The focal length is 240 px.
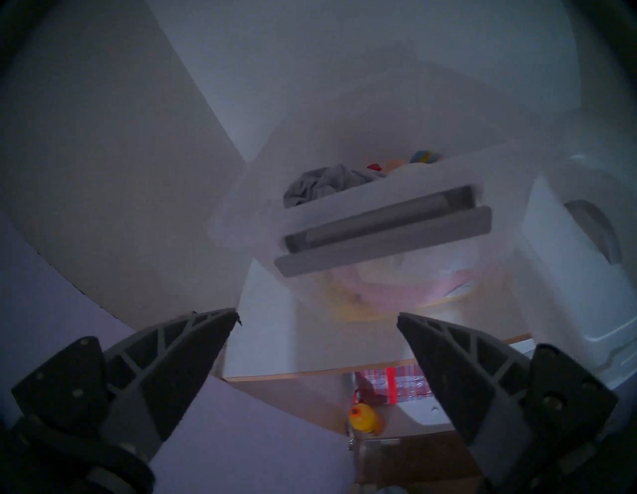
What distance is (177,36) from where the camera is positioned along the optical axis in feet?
1.44

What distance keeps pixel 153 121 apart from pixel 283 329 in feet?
1.41

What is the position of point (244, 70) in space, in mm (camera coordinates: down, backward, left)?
(-399, -503, 164)

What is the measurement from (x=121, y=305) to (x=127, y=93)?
0.34 meters

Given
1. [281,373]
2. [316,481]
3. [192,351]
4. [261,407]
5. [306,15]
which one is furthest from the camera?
[316,481]

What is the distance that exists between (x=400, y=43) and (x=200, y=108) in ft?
1.54

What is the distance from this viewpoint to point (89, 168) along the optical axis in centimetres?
26.6

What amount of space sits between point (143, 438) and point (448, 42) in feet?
2.33

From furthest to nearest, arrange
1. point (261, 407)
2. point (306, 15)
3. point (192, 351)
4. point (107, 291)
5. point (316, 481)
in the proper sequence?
1. point (316, 481)
2. point (306, 15)
3. point (261, 407)
4. point (107, 291)
5. point (192, 351)

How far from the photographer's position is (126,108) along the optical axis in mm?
332

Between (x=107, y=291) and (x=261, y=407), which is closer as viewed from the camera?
(x=107, y=291)

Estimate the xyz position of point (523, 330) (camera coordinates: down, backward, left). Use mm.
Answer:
(95, -235, -231)

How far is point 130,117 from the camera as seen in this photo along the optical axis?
0.34m

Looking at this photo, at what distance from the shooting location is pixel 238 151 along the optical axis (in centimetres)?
62.9

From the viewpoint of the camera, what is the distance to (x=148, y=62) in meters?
0.38

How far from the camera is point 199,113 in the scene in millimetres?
511

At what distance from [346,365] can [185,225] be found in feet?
1.14

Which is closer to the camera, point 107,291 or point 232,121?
point 107,291

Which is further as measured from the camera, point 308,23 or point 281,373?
point 308,23

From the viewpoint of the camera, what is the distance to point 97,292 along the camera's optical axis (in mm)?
251

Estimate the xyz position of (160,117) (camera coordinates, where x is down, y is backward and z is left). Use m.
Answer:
(-0.237, -0.400, 0.290)

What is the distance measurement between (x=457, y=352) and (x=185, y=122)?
1.900 feet

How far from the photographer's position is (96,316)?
21.2 cm
